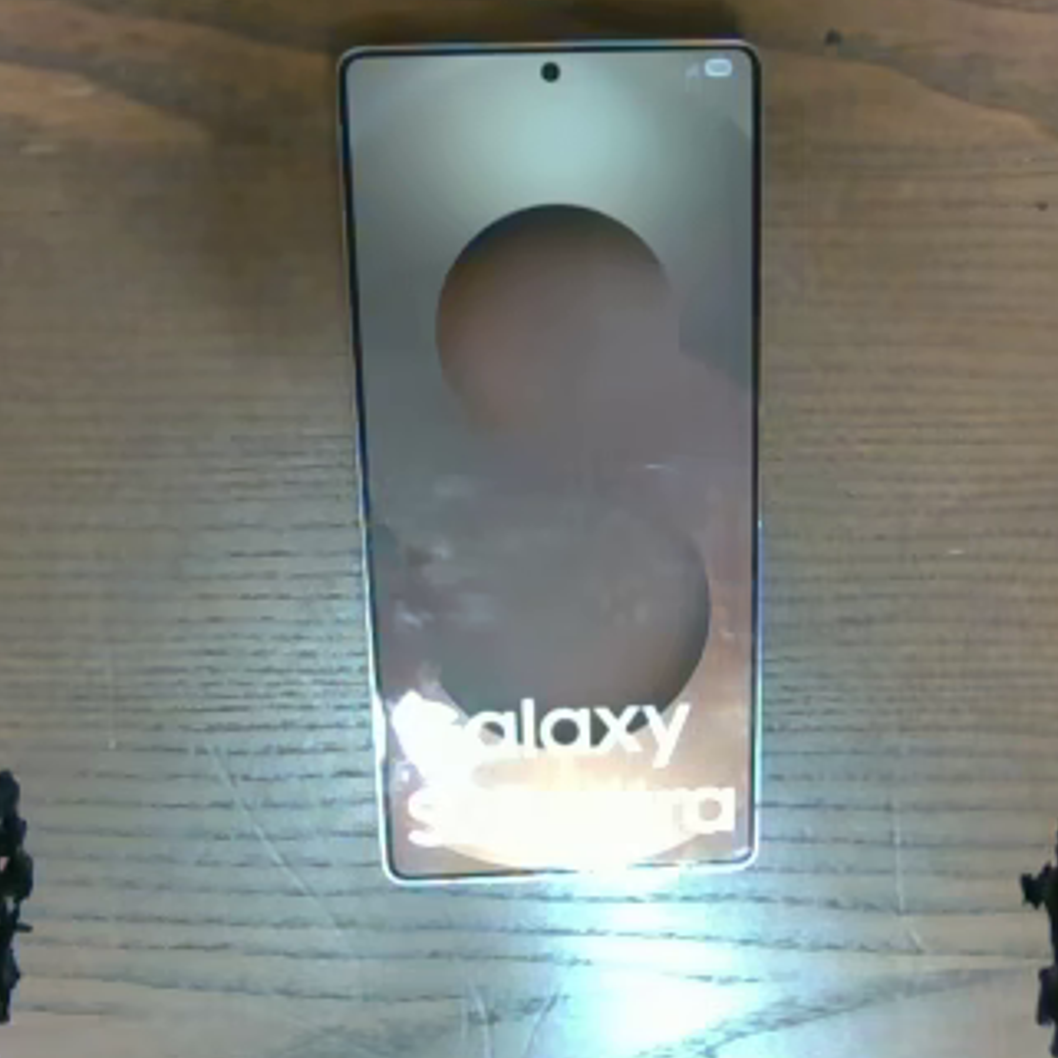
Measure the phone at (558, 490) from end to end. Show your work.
Real size ~ 15.9 cm
Edges: (549, 47), (566, 868)
Size in pixels = sqrt((566 - 549)**2 + (868 - 47)**2) = 821 px
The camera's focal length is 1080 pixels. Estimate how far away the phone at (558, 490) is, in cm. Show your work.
Depth = focal length * real size / size in pixels = 1080 * 15.9 / 821 = 20.9 cm
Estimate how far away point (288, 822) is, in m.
0.224
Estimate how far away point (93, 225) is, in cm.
20.1
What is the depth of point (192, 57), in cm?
19.7
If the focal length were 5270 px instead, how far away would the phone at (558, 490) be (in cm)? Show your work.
Depth = focal length * real size / size in pixels = 5270 * 15.9 / 821 = 102.1 cm
